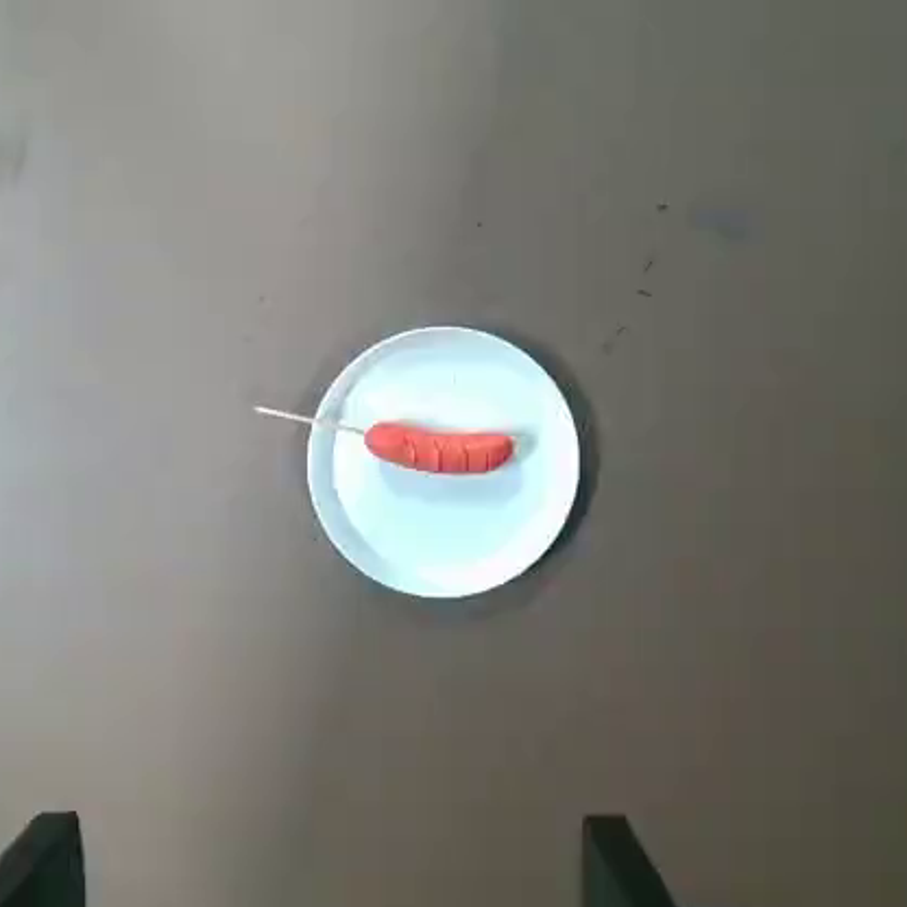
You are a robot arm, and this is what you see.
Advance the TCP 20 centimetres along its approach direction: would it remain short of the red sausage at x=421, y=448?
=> yes
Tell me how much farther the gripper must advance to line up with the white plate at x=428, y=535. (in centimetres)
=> 44.3 centimetres
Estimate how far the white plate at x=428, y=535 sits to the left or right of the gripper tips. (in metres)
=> 0.038 metres to the right
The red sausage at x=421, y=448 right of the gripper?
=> yes
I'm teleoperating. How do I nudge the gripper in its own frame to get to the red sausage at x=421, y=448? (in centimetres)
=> 3.2 centimetres to the right, 5.9 centimetres up, 41.3 centimetres forward
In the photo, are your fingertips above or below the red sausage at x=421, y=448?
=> below
